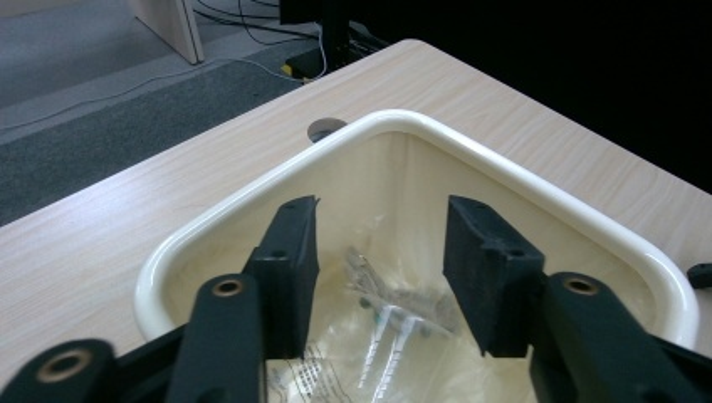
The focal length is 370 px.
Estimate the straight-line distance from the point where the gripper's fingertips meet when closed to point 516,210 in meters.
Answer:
0.093

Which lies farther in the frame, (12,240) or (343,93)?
(343,93)

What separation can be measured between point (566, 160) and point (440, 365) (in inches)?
11.22

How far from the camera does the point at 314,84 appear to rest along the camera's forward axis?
17.72 inches

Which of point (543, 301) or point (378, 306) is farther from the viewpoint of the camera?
point (378, 306)

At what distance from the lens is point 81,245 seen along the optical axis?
287mm

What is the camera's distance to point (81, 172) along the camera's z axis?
1.151m

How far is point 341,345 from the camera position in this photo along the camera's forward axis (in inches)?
9.93

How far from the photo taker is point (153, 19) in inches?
64.14

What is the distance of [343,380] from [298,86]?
145.5cm

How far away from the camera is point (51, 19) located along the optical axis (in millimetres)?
1679

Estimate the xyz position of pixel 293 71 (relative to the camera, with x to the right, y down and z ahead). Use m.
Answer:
(-0.272, -0.564, 1.572)

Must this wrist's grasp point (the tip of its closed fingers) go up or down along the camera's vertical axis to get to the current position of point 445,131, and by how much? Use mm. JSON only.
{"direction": "up", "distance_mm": 43}

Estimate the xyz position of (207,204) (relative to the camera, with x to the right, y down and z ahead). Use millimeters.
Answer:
(-132, 2, 323)

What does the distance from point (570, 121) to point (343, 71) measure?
0.962 feet

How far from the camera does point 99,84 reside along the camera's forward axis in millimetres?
1427

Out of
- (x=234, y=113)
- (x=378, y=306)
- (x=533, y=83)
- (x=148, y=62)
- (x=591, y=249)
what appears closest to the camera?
(x=591, y=249)

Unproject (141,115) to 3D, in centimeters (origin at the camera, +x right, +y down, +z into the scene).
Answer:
(-79.3, -32.2, 134.2)

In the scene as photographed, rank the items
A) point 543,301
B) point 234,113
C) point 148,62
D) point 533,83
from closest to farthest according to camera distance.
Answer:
point 543,301, point 533,83, point 234,113, point 148,62

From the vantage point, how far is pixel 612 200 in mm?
375

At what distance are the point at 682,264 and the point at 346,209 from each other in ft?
1.079

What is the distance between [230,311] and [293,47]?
1842mm

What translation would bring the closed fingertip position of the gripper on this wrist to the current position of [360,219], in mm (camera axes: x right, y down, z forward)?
(-7, 4, 125)

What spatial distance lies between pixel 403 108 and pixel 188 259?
0.350 meters

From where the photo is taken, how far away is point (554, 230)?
0.167m

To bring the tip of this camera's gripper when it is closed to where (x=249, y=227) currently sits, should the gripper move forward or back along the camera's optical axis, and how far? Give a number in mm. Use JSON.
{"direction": "forward", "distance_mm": 45}

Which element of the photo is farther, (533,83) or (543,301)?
(533,83)
